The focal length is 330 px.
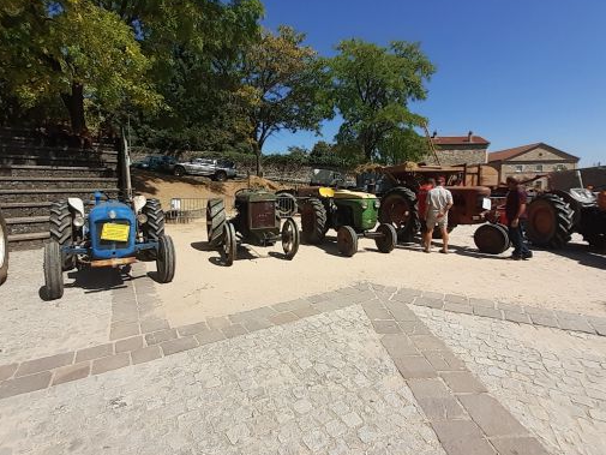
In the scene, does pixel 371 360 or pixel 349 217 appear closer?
pixel 371 360

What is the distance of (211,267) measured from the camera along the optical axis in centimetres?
614

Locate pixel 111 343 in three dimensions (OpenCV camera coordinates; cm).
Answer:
(-191, 115, 335)

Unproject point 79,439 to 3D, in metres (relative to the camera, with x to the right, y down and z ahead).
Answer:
(-1.42, 1.34, 2.16)

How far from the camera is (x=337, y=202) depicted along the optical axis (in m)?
8.19

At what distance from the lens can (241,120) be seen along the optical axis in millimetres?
22321

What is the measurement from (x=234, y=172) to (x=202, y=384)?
74.9 feet

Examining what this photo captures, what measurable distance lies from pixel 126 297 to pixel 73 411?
2308 mm

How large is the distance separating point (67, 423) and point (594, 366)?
4243mm

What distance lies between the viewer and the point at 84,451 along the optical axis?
207cm

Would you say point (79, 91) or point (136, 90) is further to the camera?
point (79, 91)

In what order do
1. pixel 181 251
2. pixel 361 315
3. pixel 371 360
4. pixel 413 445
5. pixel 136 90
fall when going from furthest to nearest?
pixel 136 90 → pixel 181 251 → pixel 361 315 → pixel 371 360 → pixel 413 445

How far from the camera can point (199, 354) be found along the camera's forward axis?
10.4 feet

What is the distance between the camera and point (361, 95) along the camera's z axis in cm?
2742

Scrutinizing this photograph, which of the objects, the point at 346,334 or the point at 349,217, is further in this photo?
the point at 349,217

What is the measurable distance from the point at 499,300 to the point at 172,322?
4.24 m

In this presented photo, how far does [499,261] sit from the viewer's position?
6885mm

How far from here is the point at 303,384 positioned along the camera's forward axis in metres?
2.76

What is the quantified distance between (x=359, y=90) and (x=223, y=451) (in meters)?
28.5

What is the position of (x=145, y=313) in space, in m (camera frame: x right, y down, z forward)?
(-1.90, 1.03, 4.05)

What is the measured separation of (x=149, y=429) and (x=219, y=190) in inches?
708

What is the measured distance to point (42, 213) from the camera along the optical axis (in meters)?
8.21

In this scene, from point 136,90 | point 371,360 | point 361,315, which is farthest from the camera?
point 136,90
